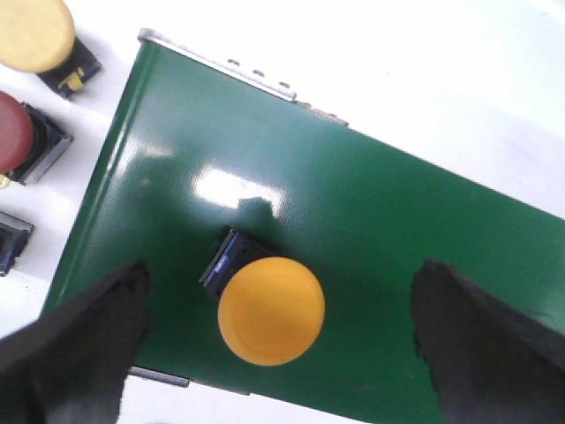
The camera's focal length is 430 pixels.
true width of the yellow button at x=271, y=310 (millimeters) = 39
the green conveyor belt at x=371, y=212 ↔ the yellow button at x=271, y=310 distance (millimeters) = 100
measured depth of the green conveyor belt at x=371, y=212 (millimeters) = 240
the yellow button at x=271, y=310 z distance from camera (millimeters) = 163
